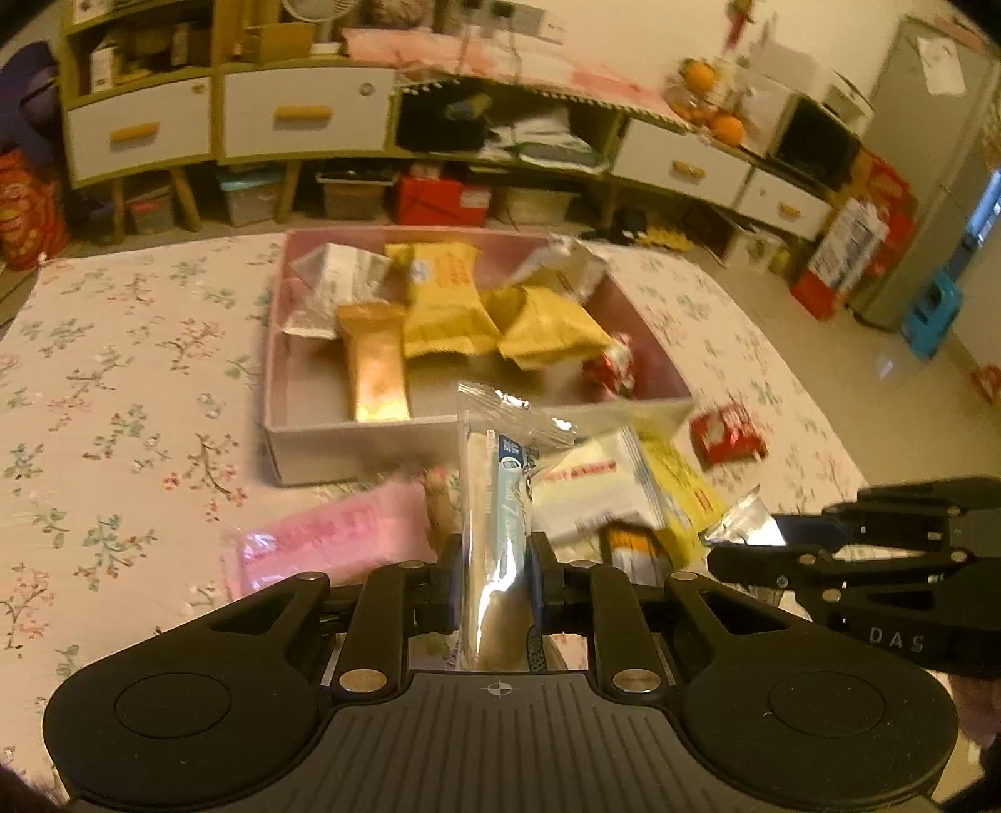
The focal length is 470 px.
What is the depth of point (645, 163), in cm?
101.8
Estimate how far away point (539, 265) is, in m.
0.323
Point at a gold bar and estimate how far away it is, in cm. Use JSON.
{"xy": [374, 368], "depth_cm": 25.8}
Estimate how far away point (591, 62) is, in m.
0.953
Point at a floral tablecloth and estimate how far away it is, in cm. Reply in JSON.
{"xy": [112, 388], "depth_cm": 23.3}
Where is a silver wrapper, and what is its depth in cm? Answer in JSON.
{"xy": [744, 524], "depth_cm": 17.9}
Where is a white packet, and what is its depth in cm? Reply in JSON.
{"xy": [588, 494], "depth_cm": 24.1}
